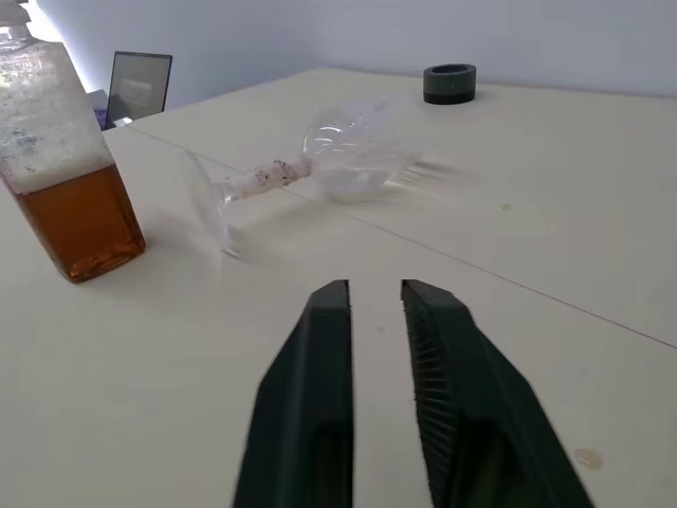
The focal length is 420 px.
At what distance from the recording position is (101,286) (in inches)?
10.59

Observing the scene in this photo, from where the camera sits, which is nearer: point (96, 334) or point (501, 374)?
point (501, 374)

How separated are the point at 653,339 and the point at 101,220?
0.304 meters

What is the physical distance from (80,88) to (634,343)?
0.307 metres

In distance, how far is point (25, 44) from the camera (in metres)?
0.209

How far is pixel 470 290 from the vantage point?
0.215 metres

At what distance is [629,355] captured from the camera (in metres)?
0.169

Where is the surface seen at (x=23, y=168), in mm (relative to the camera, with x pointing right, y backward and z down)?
(-172, -225, -47)

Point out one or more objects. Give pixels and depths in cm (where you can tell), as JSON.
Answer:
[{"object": "wine glass", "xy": [349, 147]}, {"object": "reddish-brown drink", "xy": [78, 217], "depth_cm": 25.2}]

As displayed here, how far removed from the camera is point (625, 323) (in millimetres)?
184

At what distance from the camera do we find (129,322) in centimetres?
23.3

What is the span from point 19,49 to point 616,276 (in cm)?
32.5

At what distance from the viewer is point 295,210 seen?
0.308 metres

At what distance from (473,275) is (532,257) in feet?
0.125

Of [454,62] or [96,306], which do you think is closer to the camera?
[96,306]

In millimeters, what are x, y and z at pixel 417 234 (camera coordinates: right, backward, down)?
(53, -267, -13)

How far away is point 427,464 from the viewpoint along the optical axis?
7.1 centimetres

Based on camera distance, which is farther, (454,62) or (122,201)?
(454,62)
